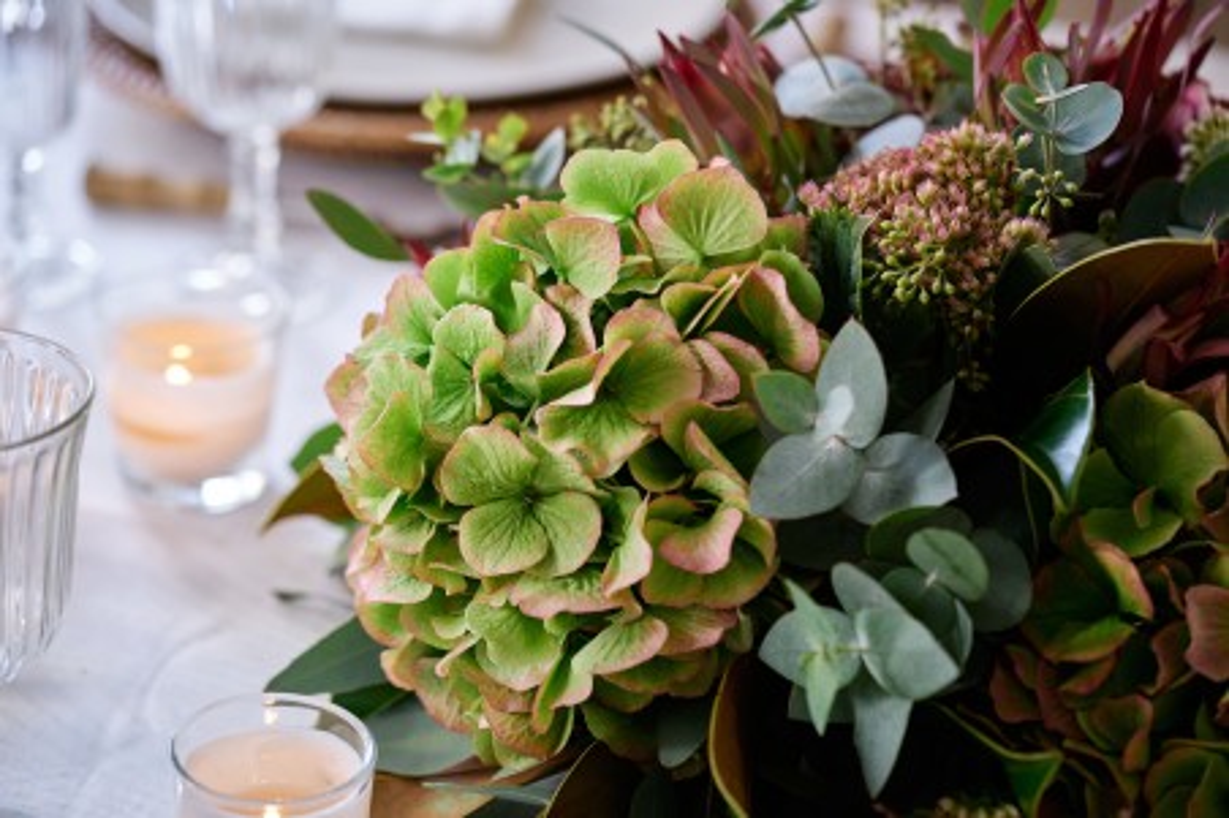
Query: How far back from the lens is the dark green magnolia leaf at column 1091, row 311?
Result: 79.9 cm
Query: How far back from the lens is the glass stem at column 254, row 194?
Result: 121.3 cm
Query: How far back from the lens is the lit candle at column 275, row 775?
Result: 81.6 cm
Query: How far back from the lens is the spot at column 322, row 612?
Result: 97.9 cm
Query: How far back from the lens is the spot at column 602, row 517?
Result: 77.1 cm
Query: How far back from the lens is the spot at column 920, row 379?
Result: 81.5 cm
